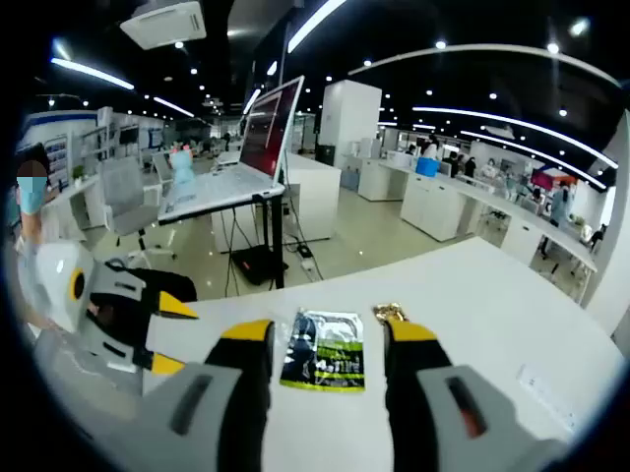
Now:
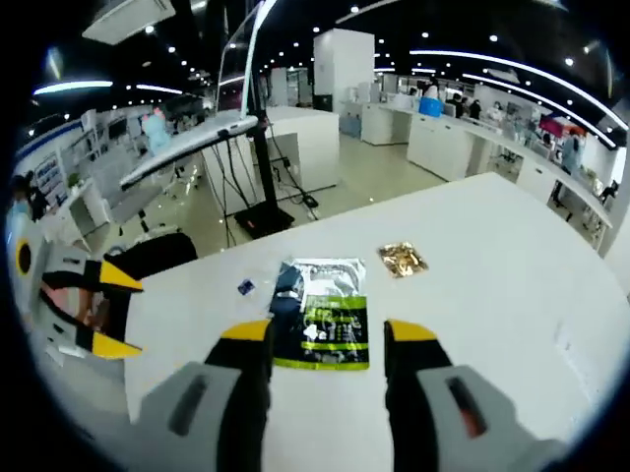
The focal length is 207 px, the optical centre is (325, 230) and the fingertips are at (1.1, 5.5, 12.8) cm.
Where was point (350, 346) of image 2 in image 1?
[351, 376]
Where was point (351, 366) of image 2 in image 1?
[351, 389]
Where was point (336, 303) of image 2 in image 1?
[340, 345]
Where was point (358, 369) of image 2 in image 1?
[357, 391]
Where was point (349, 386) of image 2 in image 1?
[349, 405]
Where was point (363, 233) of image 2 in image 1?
[362, 293]
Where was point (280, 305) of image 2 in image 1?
[298, 344]
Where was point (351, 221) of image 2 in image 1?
[354, 283]
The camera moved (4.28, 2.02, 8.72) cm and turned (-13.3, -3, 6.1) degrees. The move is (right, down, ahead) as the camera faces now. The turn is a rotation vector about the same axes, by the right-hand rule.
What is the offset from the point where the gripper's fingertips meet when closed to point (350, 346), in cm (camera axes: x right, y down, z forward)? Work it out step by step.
Same point in image 1: (351, 376)
Lens distortion: too large to triangulate
Estimated depth ≈ 19.3 cm
Right of the camera ≈ 2.6 cm
Down from the camera ≈ 12.3 cm
Offset = (right, down, depth) - fingertips = (2.6, 12.3, 19.3) - (1.1, 5.5, 12.8) = (1.5, 6.8, 6.5) cm
If I closed now, would that point be between the fingertips? no
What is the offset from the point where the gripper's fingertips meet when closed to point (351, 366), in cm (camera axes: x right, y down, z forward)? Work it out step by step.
Same point in image 1: (351, 389)
Lens distortion: too large to triangulate
Estimated depth ≈ 17.5 cm
Right of the camera ≈ 2.6 cm
Down from the camera ≈ 13.8 cm
Offset = (right, down, depth) - fingertips = (2.6, 13.8, 17.5) - (1.1, 5.5, 12.8) = (1.5, 8.3, 4.7) cm
If I closed now, would that point be between the fingertips? no
